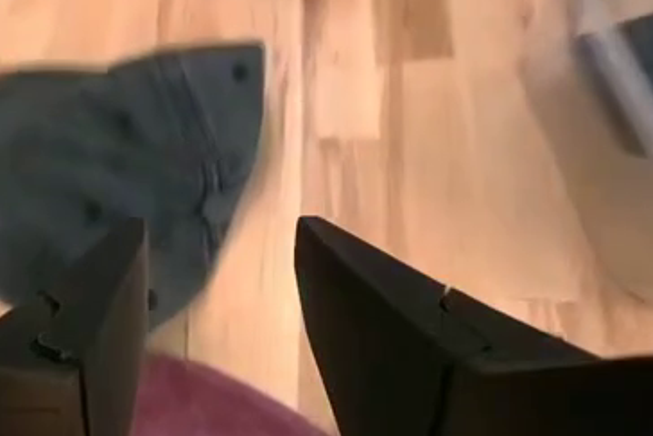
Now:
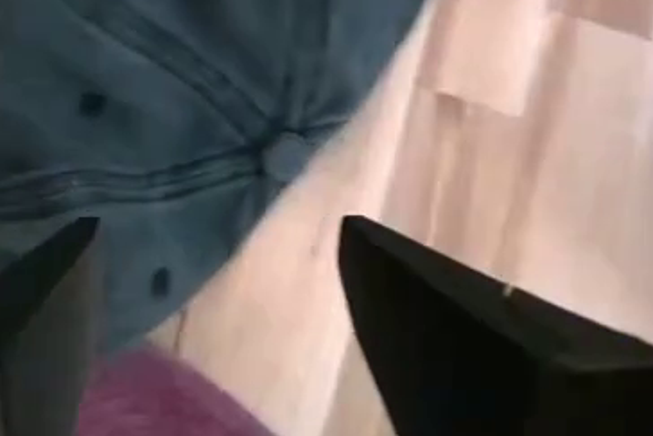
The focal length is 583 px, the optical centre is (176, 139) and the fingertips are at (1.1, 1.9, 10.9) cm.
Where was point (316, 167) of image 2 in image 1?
[250, 210]
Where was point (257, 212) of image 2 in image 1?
[212, 247]
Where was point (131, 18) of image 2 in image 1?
[97, 155]
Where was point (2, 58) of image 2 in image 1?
[32, 195]
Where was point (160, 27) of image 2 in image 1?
[115, 155]
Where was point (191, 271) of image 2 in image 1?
[177, 292]
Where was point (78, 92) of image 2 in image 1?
[82, 203]
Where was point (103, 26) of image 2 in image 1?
[83, 164]
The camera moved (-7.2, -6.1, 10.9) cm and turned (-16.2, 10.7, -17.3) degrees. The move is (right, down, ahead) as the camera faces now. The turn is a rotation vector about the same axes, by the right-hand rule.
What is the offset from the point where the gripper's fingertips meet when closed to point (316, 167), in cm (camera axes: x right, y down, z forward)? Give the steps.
Same point in image 1: (250, 210)
Lens distortion: small
Corrected for the turn = (250, 210) rotated by (16.2, -10.7, 17.3) degrees = (142, 48)
Parallax in x = 142 - 316 = -174 px
Pixels from centre = 142 - 176 = -34 px
Depth = (focal length × move right - pixels from centre × move ahead) / parallax = (583 × (-7.2) - (-34) × 10.9) / (-174) = (-4197.6 - (-370.6)) / (-174) = -3827 / (-174) = 22.0 cm
Right of the camera = (x - centre x) × depth / focal length = (316 - 176) × 22.0 / 583 = 5.3 cm
Down from the camera = (y - centre y) × depth / focal length = (167 - 139) × 22.0 / 583 = 1.1 cm
From the fingertips = (right, down, depth) - fingertips = (5.3, 1.1, 22.0) - (1.1, 1.9, 10.9) = (4.2, -0.8, 11.1) cm
Between the fingers? no
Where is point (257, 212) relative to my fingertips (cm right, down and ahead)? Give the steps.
Same point in image 1: (212, 247)
Lens distortion: small
Corrected for the turn = (212, 247) rotated by (16.2, -10.7, 17.3) degrees = (95, 72)
Parallax in x = 95 - 257 = -162 px
Pixels from centre = 95 - 176 = -81 px
Depth = (focal length × move right - pixels from centre × move ahead) / parallax = (583 × (-7.2) - (-81) × 10.9) / (-162) = (-4197.6 - (-882.9)) / (-162) = -3314.7 / (-162) = 20.5 cm
Right of the camera = (x - centre x) × depth / focal length = (257 - 176) × 20.5 / 583 = 2.8 cm
Down from the camera = (y - centre y) × depth / focal length = (212 - 139) × 20.5 / 583 = 2.6 cm
From the fingertips = (right, down, depth) - fingertips = (2.8, 2.6, 20.5) - (1.1, 1.9, 10.9) = (1.7, 0.7, 9.6) cm
Between the fingers? no
